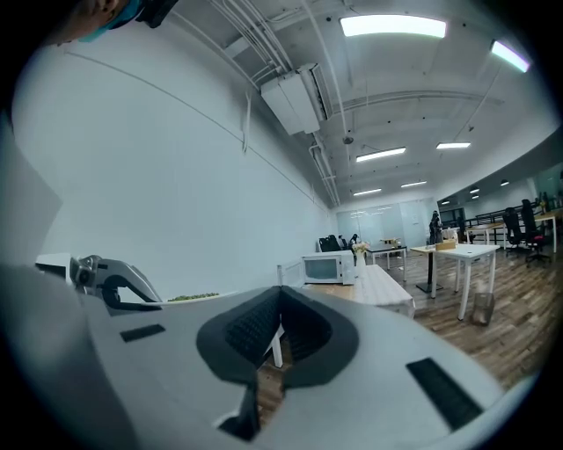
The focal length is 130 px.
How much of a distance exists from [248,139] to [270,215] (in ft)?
2.84

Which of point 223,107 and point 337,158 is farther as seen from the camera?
point 337,158

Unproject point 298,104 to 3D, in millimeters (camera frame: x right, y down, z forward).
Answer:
(225, -1531, 1365)

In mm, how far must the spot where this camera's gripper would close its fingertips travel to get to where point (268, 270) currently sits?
1243

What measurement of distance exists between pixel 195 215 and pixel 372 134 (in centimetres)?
410.2

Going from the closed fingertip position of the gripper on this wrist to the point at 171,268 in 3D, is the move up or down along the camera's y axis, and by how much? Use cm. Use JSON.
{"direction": "down", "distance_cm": 17.2}

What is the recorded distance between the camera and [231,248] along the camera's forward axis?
91.4cm

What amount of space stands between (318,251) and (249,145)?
2.75 metres

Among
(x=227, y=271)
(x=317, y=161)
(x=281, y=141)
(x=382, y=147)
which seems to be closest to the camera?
(x=227, y=271)

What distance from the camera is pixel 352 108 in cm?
177.6

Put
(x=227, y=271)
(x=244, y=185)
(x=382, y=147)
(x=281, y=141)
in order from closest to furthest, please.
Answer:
(x=227, y=271), (x=244, y=185), (x=281, y=141), (x=382, y=147)

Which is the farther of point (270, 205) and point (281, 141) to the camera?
point (281, 141)

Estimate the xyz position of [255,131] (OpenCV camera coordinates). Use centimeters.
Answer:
(-30.8, -111.1, 140.9)

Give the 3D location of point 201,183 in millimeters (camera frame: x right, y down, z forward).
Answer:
(-506, -252, 749)

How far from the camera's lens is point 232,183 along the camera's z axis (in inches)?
39.48

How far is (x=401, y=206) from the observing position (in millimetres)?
4337

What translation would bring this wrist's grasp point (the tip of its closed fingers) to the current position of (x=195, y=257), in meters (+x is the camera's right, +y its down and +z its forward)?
(-0.472, 0.143, 0.555)

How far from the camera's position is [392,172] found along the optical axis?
14.092 ft

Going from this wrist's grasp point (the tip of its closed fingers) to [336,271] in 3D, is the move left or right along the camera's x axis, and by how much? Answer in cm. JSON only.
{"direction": "right", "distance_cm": 46.7}

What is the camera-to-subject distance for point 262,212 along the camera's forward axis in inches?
52.33

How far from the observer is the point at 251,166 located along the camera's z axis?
125.3 cm

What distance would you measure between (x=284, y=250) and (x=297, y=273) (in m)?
0.59

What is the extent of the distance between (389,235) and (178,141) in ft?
21.58

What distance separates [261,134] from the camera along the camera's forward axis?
153.2 centimetres

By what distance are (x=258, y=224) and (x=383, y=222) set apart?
18.940 ft

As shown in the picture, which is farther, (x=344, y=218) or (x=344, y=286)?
(x=344, y=218)

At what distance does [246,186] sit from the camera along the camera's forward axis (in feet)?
3.80
